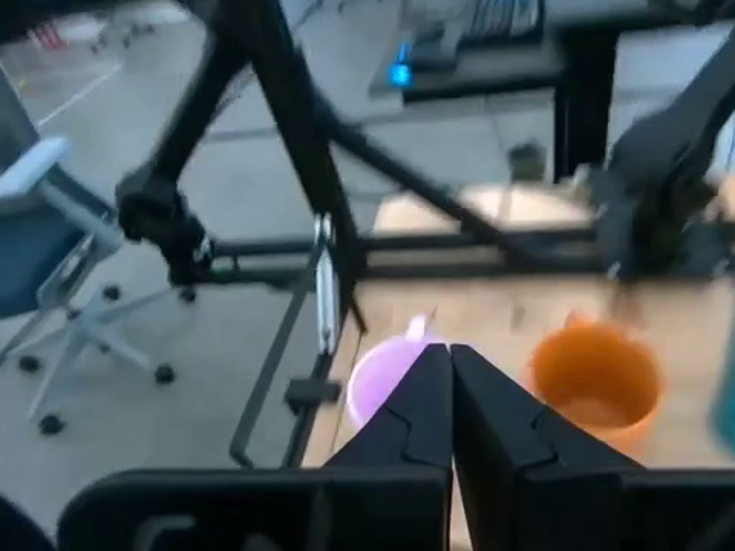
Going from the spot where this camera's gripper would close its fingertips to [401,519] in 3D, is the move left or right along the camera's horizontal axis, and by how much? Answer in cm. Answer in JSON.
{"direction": "left", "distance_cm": 1.7}

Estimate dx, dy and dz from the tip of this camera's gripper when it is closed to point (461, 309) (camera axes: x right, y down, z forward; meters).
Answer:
(0.090, 0.020, 0.456)

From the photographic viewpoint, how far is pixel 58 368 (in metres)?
1.765

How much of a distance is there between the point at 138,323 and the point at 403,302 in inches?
67.26

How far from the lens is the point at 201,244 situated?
2.325 ft

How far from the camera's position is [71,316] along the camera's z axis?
1828 millimetres

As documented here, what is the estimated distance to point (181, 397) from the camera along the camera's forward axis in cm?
168.7

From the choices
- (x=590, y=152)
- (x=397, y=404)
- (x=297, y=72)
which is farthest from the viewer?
(x=590, y=152)

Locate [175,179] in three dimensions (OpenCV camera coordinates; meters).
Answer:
(-0.233, -0.117, 0.626)

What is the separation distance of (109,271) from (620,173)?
2.320m

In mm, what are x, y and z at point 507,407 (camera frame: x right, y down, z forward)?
(21, 20, 73)

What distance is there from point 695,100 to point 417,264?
343 millimetres

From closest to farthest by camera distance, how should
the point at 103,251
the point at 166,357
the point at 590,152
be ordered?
the point at 590,152, the point at 103,251, the point at 166,357

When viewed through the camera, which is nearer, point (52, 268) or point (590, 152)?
point (590, 152)

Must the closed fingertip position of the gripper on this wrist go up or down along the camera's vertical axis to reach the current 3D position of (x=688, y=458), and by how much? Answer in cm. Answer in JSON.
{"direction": "down", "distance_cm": 11.9}

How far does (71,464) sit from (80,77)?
3713mm

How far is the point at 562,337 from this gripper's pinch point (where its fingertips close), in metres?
0.268

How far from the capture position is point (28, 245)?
1520 mm

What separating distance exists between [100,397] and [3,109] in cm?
96.5

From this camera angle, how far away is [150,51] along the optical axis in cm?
449.6

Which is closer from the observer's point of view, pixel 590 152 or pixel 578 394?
pixel 578 394

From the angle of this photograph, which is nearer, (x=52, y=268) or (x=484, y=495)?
(x=484, y=495)

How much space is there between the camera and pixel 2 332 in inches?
85.97

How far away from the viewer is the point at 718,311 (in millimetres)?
474

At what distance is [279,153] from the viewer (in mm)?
2761

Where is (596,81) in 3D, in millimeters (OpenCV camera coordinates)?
(352, -297, 731)

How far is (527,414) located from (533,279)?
1.736 feet
